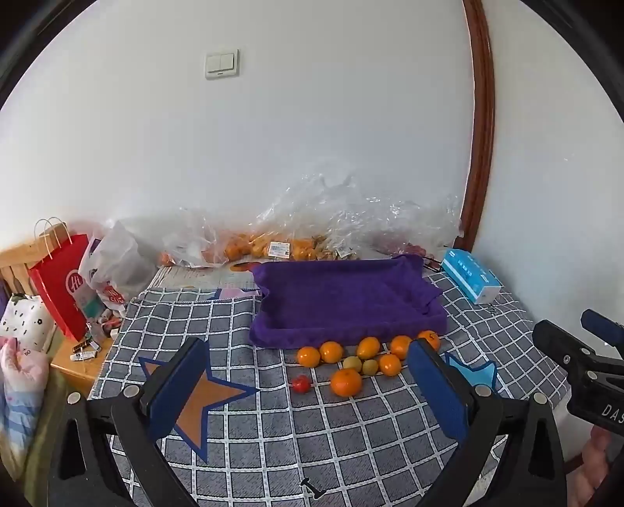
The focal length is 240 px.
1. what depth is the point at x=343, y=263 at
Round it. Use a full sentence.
The point at x=343, y=263 is at a depth of 53 centimetres.
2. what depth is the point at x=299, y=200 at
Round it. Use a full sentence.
The point at x=299, y=200 is at a depth of 57 centimetres.
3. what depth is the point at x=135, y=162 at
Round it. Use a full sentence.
The point at x=135, y=162 is at a depth of 50 centimetres.
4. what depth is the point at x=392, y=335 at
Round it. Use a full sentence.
The point at x=392, y=335 is at a depth of 37 centimetres.
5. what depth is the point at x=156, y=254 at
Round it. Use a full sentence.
The point at x=156, y=254 is at a depth of 66 centimetres.
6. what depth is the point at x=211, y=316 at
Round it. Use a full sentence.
The point at x=211, y=316 is at a depth of 41 centimetres.
